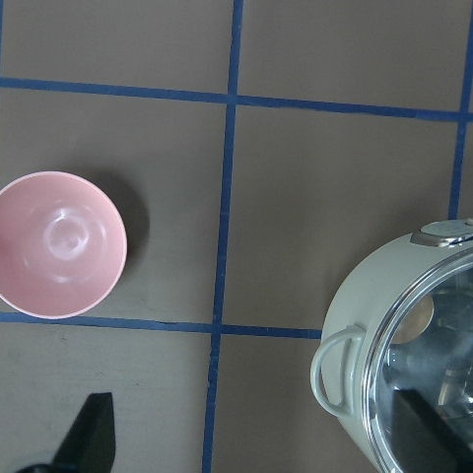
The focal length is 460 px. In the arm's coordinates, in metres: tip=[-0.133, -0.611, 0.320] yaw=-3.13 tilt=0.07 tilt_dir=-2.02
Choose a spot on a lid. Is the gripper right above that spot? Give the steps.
Lid: pixel (448, 345)
Spot straight below the gripper: (217, 279)
Offset right in the image: about 0.225 m
Offset up in the image: about -0.064 m
Image right, in the arm's axes = (cos(yaw), sin(yaw)) = (cos(-3.13), sin(-3.13)) = (-1.000, -0.012)
Image up, in the arm's axes = (-sin(yaw), cos(yaw)) = (0.012, -1.000)
Move = offset right * image right + offset up * image up = 0.225 * (-1.000, -0.012) + (-0.064) * (0.012, -1.000) = (-0.226, 0.061) m
Goal = tip + move = (-0.133, -0.611) + (-0.226, 0.061) = (-0.359, -0.550) m
Distance to move = sqrt((-0.226)^2 + 0.061^2) = 0.234 m
Lined up (within 0.02 m)? 0.234 >= 0.02, so no
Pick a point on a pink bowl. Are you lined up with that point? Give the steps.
Pink bowl: pixel (51, 243)
Spot straight below the gripper: (217, 279)
Offset right in the image: about -0.167 m
Offset up in the image: about 0.040 m
Image right, in the arm's axes = (cos(yaw), sin(yaw)) = (cos(-3.13), sin(-3.13)) = (-1.000, -0.012)
Image up, in the arm's axes = (-sin(yaw), cos(yaw)) = (0.012, -1.000)
Move = offset right * image right + offset up * image up = -0.167 * (-1.000, -0.012) + 0.040 * (0.012, -1.000) = (0.167, -0.038) m
Goal = tip + move = (-0.133, -0.611) + (0.167, -0.038) = (0.034, -0.649) m
Distance to move = sqrt(0.167^2 + (-0.038)^2) = 0.171 m
Lined up (within 0.02 m)? 0.171 >= 0.02, so no
